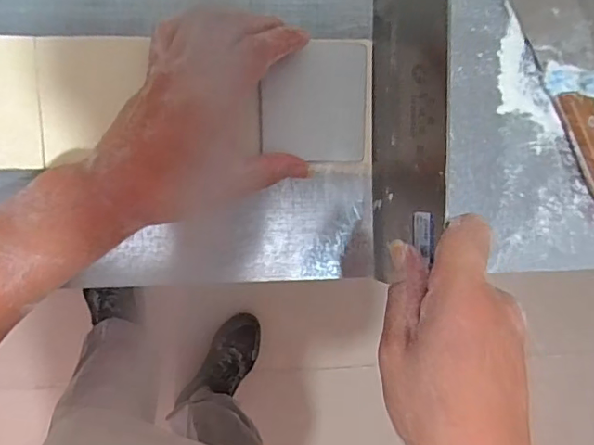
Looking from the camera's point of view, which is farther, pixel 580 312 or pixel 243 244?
pixel 580 312

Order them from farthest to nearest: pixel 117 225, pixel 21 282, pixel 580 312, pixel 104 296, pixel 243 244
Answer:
pixel 580 312 → pixel 104 296 → pixel 243 244 → pixel 117 225 → pixel 21 282

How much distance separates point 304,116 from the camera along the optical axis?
0.382 metres

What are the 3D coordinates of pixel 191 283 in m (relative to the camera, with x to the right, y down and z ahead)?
(-0.245, 0.141, 1.199)

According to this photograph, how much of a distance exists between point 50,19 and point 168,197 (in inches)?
6.77

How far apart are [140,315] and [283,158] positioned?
0.866 metres

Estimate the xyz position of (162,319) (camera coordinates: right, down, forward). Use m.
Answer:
(-0.302, 0.218, 1.160)

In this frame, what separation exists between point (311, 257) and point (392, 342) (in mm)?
143

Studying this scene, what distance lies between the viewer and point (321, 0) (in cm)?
39.4

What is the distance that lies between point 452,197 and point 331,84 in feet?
0.442

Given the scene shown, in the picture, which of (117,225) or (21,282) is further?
(117,225)

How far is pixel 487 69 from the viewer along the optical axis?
0.418 metres

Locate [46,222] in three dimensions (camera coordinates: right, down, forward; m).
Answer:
(-0.141, 0.000, 0.288)

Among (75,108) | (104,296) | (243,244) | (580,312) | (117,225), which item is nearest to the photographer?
(117,225)

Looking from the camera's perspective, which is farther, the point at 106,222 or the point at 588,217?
the point at 588,217

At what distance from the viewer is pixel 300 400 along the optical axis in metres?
1.349

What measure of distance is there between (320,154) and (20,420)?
1131 millimetres

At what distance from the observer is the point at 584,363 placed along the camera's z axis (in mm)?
1673

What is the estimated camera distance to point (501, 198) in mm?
433

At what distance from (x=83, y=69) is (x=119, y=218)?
127 millimetres

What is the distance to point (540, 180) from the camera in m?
0.437

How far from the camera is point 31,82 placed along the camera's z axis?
34.7 centimetres

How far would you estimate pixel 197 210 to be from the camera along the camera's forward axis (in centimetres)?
32.7
